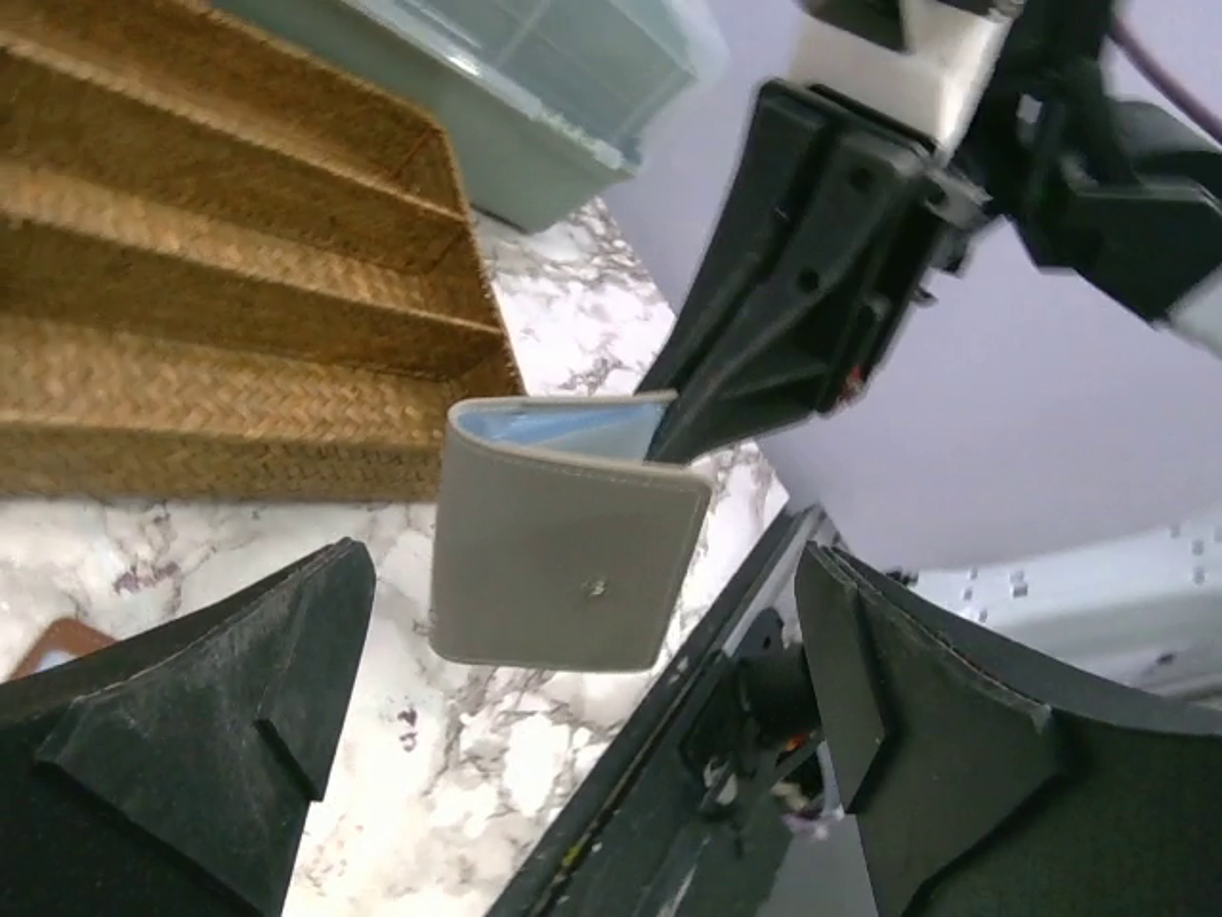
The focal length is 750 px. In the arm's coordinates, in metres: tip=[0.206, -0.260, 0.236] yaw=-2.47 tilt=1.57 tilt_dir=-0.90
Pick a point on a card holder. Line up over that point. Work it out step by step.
Card holder: at (566, 533)
Where the gripper would land: (165, 800)
Error right in the picture: about 0.023 m
Error up in the picture: about 0.035 m
Picture right, in the arm's axes = (cos(yaw), sin(yaw)) = (cos(-2.47), sin(-2.47)) = (-0.783, -0.622)
Picture up, in the arm's axes = (-sin(yaw), cos(yaw)) = (0.622, -0.783)
Move = error right * picture right + error up * picture up = 0.023 * (-0.783, -0.622) + 0.035 * (0.622, -0.783) = (0.004, -0.042) m
New position = tip + move = (0.206, -0.260) + (0.004, -0.042) = (0.210, -0.302) m
Length of the move = sqrt(0.004^2 + (-0.042)^2) = 0.042 m
Lined up before the move (within 0.02 m)? 0.042 >= 0.02, so no
